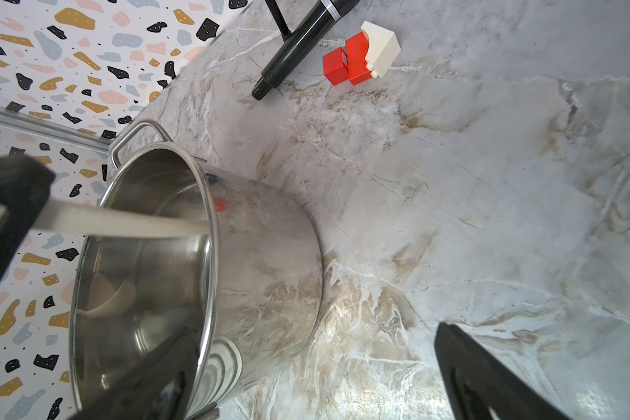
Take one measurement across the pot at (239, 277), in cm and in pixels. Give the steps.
Physical size ≈ 28.6 cm
Opposite edges: (81, 254), (314, 322)
Size in pixels = √((314 − 81)² + (322 − 254)²) = 243 px
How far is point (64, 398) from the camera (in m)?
0.581
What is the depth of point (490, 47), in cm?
25.7
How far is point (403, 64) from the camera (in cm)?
30.4
